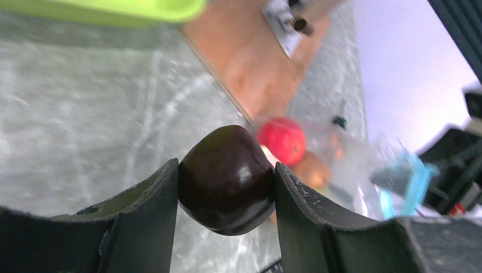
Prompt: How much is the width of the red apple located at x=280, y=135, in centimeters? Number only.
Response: 7.3

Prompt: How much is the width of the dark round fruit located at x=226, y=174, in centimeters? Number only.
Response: 5.2

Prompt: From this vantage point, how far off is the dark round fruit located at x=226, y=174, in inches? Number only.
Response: 4.9

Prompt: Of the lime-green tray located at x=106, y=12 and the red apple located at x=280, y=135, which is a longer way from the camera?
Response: red apple

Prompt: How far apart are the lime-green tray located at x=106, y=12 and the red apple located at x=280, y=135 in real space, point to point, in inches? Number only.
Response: 9.7

